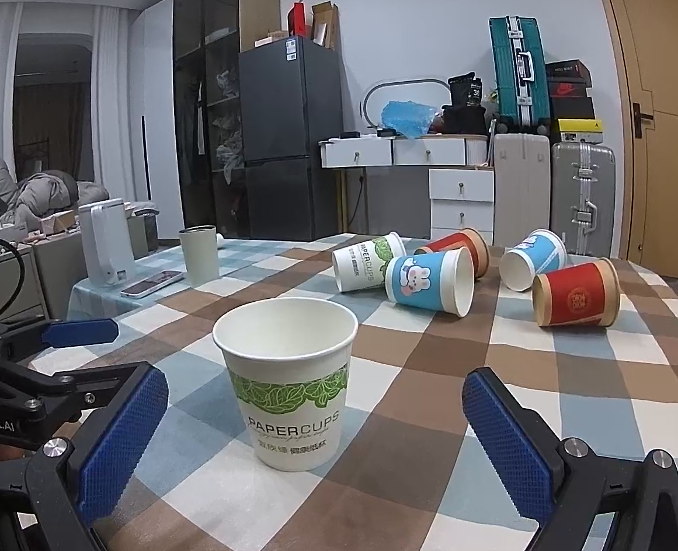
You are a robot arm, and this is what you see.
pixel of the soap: soap not visible
